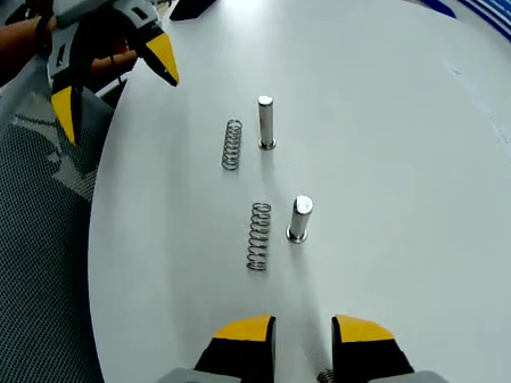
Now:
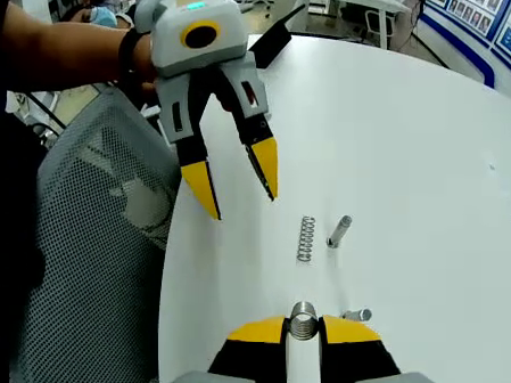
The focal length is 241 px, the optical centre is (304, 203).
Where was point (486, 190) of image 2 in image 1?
[455, 93]
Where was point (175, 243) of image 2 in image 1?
[104, 190]
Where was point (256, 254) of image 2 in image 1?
[182, 179]
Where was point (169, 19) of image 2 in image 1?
moved
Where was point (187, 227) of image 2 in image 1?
[115, 171]
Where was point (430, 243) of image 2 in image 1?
[396, 140]
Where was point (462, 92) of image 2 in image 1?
[415, 16]
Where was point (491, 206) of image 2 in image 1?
[464, 107]
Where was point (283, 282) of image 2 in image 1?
[213, 202]
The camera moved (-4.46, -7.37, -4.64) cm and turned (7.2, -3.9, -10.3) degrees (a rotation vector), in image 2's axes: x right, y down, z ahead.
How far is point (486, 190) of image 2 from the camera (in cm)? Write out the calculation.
Match in image 1: (455, 93)
Lens distortion: too large to triangulate
Depth ≈ 36.7 cm
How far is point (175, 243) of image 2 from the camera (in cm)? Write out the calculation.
Match in image 1: (104, 190)
Lens distortion: too large to triangulate
Depth ≈ 25.7 cm
